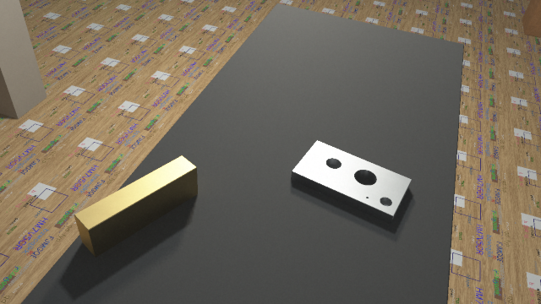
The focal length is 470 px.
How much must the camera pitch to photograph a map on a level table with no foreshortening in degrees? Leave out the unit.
49
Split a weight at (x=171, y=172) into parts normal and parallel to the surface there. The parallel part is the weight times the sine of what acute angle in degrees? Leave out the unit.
0
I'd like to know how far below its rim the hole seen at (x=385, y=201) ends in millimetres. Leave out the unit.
9
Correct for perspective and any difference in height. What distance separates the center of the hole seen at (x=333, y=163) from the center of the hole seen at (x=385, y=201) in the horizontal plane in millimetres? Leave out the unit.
110
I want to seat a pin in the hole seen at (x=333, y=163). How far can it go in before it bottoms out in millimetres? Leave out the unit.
14
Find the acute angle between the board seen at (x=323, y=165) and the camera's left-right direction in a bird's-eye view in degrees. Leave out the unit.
30
